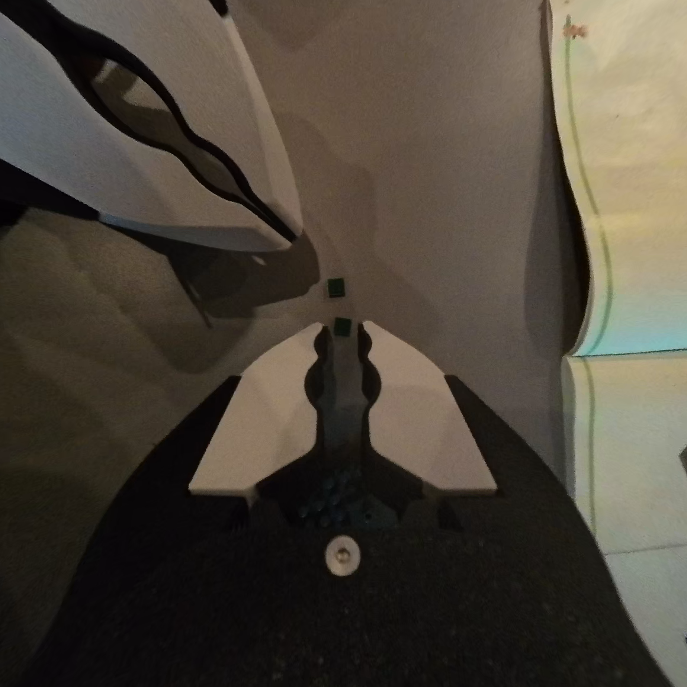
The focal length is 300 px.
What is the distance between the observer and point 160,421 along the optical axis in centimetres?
14.3

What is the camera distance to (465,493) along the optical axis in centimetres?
6.3

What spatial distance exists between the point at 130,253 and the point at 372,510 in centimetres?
16.9

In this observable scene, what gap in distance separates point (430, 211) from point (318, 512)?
15.9 centimetres

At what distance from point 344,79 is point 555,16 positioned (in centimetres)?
11.3

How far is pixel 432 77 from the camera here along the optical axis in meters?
0.15

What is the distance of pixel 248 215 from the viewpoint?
95 millimetres

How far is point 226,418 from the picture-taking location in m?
0.08

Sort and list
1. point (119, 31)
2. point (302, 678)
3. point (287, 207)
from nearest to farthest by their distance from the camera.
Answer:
1. point (302, 678)
2. point (119, 31)
3. point (287, 207)

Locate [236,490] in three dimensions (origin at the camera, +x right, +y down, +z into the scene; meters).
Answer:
(-0.023, 0.031, 0.063)

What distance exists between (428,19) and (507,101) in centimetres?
5.7

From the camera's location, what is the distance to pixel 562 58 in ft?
0.51

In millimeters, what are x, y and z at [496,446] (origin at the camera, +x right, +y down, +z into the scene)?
(37, 25, 72)

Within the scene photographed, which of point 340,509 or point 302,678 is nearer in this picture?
point 302,678

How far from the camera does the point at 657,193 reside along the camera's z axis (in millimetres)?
145

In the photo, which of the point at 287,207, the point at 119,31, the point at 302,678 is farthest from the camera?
the point at 287,207

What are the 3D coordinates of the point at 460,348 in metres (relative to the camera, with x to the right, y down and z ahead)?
(0.059, 0.002, 0.152)

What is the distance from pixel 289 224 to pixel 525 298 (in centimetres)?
12.4

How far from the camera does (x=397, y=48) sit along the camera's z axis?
152 mm

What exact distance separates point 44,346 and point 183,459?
0.419 feet

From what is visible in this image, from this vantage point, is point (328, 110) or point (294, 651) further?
point (328, 110)

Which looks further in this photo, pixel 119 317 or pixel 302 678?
pixel 119 317

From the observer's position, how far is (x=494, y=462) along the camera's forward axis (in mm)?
68
